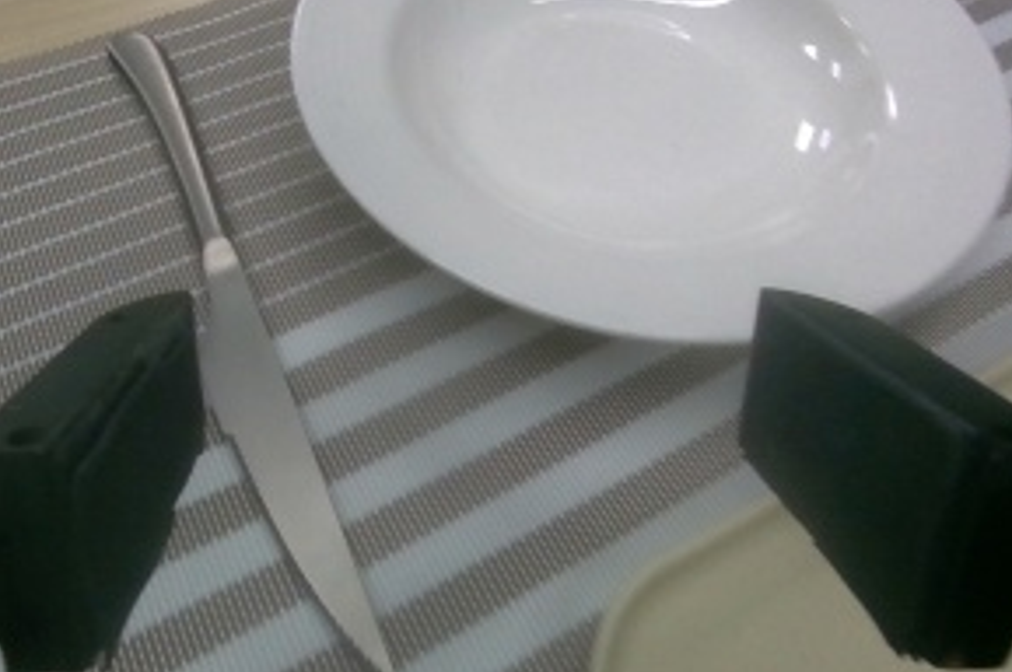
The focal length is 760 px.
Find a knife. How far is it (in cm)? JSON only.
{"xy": [253, 400], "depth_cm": 20.0}
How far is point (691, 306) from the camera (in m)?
0.184
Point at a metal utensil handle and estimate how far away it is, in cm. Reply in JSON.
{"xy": [138, 57], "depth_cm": 26.7}
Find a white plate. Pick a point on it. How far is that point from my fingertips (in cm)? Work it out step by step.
Where the fingertips would meet: at (464, 337), depth ≈ 11.4 cm
White plate: at (653, 99), depth ≈ 25.7 cm
Forward = object depth − fingertip depth = 25.7 − 11.4 = 14.3 cm
Right of the fingertips ≈ 7.6 cm
Down from the fingertips ≈ -7.1 cm
Straight-line distance = √(forward² + right² + down²) = √(14.3² + 7.6² + (-7.1)²) = 17.7 cm
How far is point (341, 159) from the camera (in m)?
0.205
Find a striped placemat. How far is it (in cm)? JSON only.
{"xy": [527, 439], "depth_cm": 19.7}
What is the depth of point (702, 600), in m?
0.172
